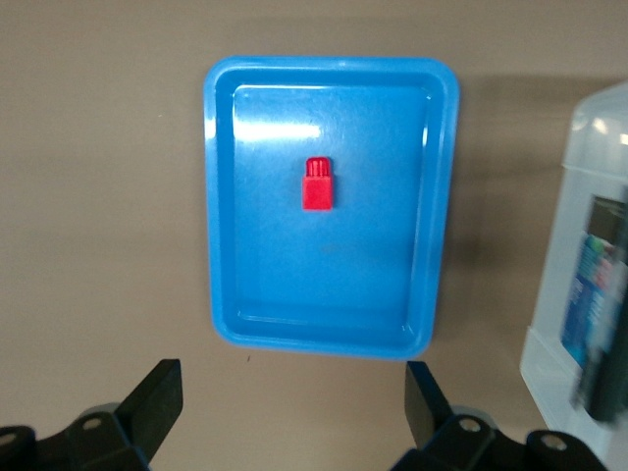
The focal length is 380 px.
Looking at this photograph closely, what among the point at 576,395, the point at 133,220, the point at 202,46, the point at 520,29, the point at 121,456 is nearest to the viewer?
the point at 121,456

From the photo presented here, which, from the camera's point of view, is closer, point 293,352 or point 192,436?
point 293,352

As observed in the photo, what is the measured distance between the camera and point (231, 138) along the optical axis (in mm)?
431

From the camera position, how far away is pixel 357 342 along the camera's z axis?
46.1 centimetres

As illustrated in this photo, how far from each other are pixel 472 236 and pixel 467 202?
4.1 cm

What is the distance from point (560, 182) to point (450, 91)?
0.161 metres

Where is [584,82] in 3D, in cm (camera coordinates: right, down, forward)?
(27.3, -16.0, 38.4)

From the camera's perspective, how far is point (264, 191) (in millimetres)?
447

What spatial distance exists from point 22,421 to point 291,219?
1.740 ft

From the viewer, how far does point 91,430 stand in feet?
0.333

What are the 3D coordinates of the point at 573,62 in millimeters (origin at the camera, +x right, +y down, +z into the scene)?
(259, -179, 381)

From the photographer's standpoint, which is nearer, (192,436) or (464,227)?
(464,227)

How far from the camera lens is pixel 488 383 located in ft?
1.572

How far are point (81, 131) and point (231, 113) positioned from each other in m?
0.188

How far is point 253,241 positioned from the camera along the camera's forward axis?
463 millimetres

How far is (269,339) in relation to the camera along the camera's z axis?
1.535 ft

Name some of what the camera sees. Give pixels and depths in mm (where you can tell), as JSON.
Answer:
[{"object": "red block", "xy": [316, 184], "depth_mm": 408}, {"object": "blue tray", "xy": [218, 196], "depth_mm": 425}, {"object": "clear box", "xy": [589, 196]}]

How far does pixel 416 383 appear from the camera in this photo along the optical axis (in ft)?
0.431
